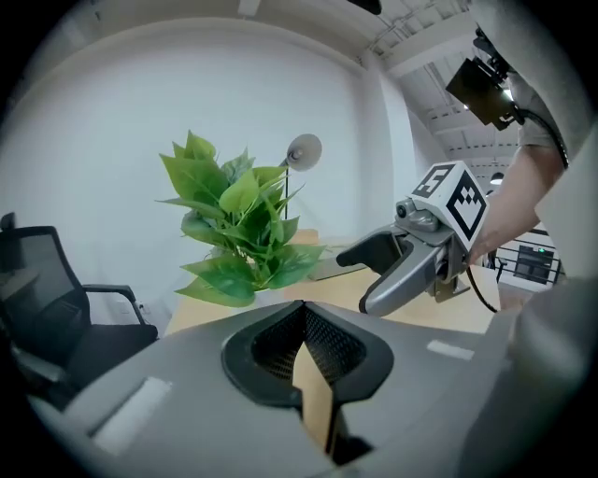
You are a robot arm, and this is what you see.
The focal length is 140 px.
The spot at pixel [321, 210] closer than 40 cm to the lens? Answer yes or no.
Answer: No.
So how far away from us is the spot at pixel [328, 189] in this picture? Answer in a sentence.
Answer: I'd estimate 100.4 cm.
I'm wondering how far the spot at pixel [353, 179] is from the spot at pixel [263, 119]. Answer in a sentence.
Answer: My estimate is 82.8 cm.
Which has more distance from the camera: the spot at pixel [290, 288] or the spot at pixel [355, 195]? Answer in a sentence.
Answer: That would be the spot at pixel [355, 195].
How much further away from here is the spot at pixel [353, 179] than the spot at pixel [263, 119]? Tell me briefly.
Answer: Close to 39.1 cm.
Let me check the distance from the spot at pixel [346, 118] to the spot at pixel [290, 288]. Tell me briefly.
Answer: Around 140.4 cm.
